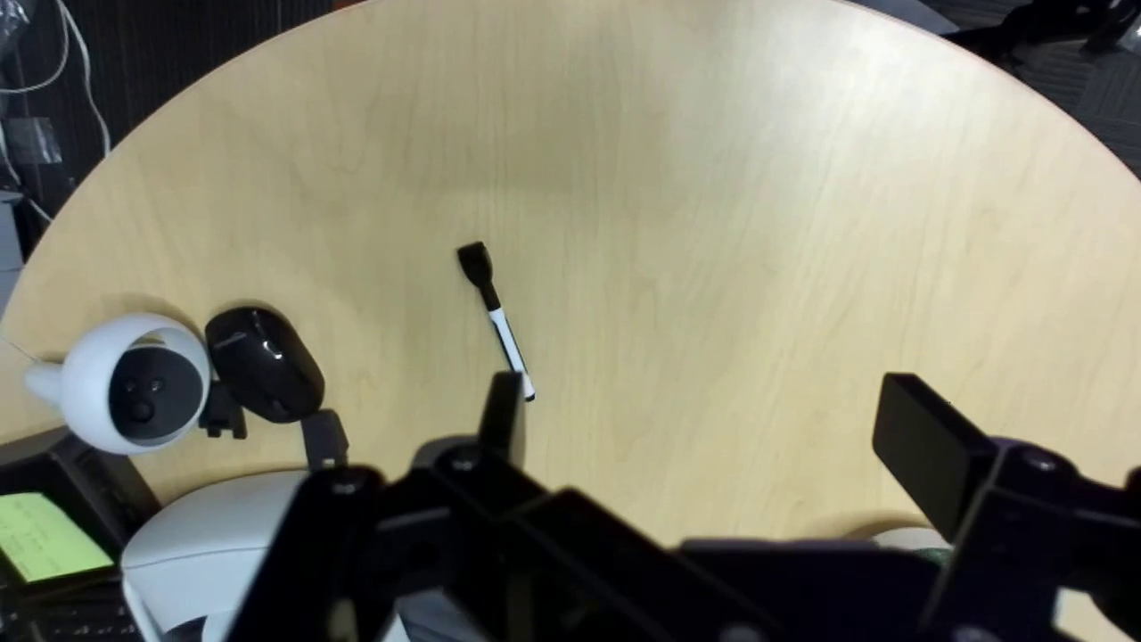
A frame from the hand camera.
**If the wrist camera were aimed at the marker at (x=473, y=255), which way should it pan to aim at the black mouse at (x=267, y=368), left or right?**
left

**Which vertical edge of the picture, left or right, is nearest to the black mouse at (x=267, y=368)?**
left

